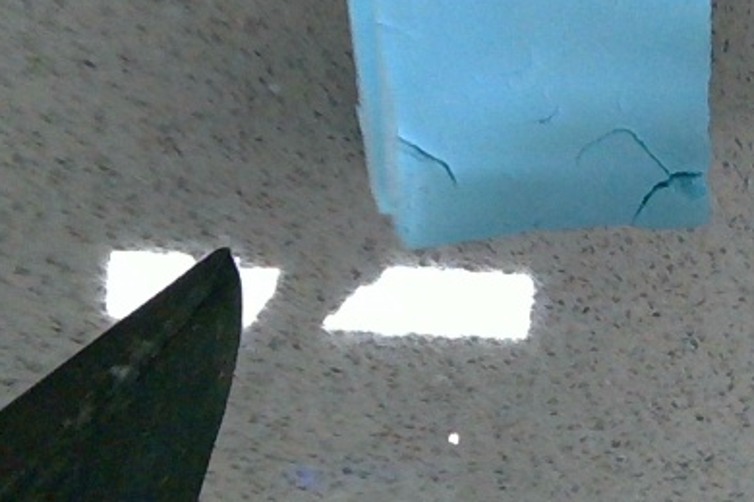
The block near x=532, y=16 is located 5 cm from the end effector's fingertips.
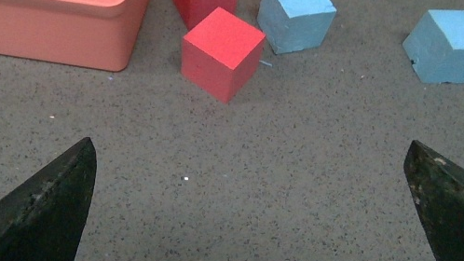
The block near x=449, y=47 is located 38 cm from the end effector's fingertips.
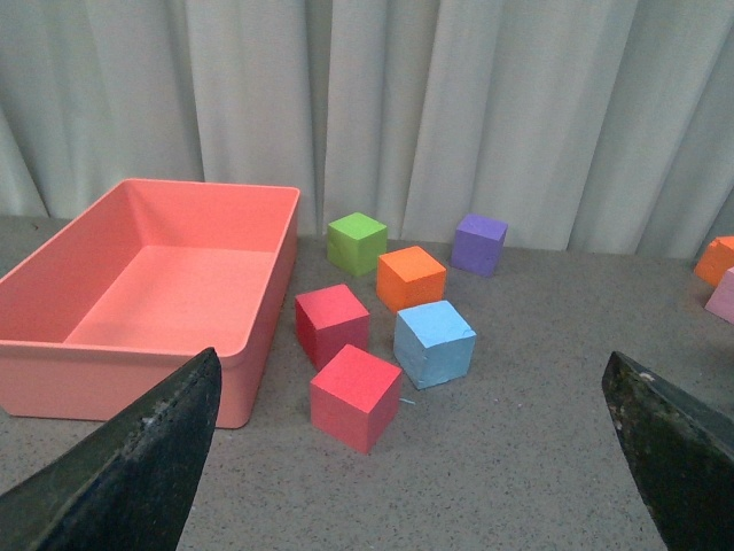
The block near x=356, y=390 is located 29 cm from the end effector's fingertips.
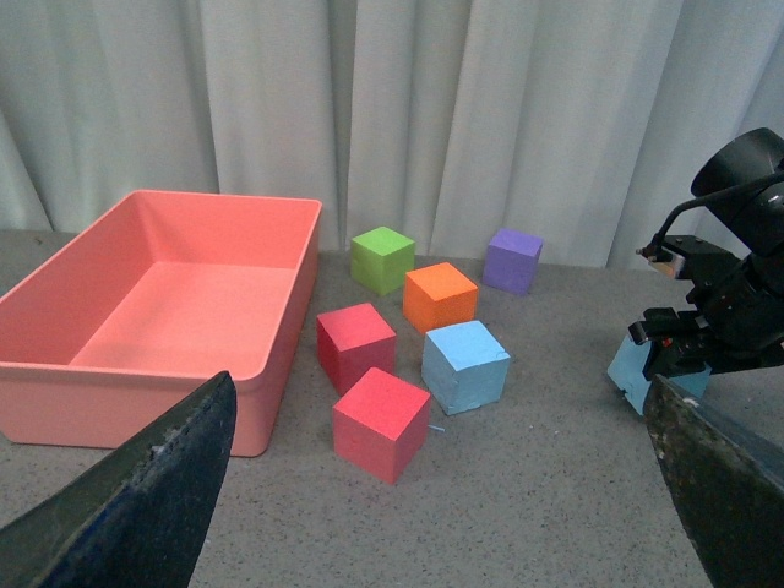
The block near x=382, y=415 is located 29 cm from the end effector's fingertips.
